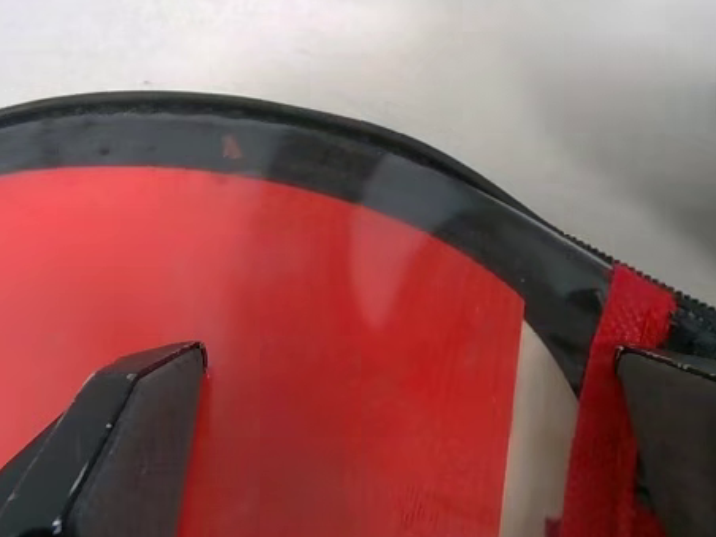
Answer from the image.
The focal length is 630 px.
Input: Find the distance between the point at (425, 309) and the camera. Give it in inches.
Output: 4.5in
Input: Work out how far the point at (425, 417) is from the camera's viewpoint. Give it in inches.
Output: 4.1in
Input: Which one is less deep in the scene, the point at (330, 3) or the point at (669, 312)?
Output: the point at (669, 312)
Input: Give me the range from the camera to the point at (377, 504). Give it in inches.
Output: 3.8in
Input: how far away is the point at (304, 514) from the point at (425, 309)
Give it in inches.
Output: 1.6in
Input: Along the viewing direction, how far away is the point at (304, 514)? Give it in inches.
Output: 3.7in
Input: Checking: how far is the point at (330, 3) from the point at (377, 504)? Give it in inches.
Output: 5.7in
